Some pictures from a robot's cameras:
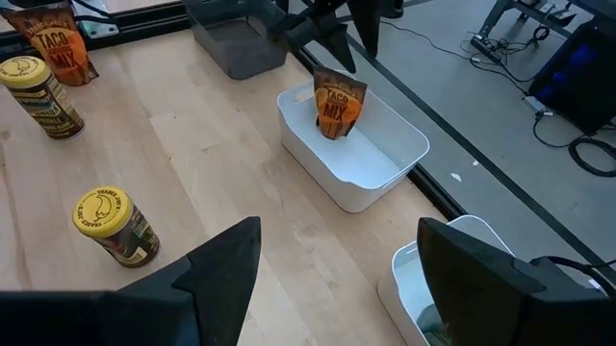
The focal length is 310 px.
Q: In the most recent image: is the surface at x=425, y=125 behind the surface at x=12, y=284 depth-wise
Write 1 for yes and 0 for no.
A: 1
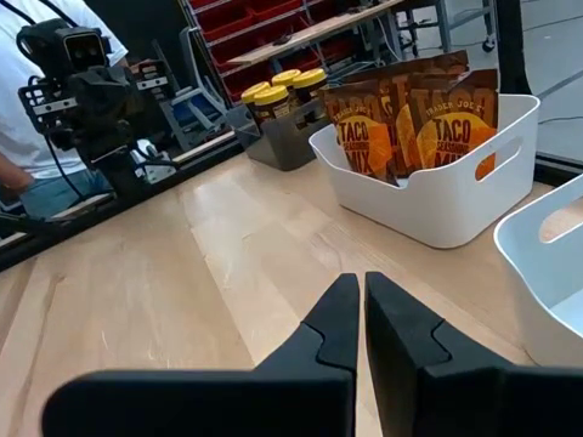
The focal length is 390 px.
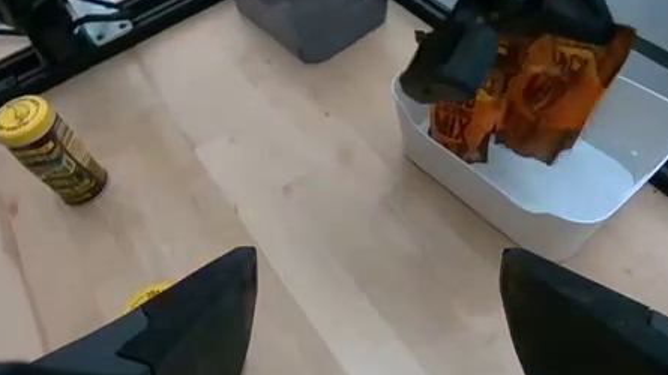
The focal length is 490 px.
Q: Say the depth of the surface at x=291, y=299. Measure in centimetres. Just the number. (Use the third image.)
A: 39
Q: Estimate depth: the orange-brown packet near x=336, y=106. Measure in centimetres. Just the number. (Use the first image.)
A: 46
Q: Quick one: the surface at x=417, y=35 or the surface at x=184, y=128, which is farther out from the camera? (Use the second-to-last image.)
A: surface at x=417, y=35
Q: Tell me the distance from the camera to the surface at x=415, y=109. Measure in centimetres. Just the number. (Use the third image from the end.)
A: 186
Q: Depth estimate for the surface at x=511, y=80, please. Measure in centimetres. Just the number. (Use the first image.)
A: 214
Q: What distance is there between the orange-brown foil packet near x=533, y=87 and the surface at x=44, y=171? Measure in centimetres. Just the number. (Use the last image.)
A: 42
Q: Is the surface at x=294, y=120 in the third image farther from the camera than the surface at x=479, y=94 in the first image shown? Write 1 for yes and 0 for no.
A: 0
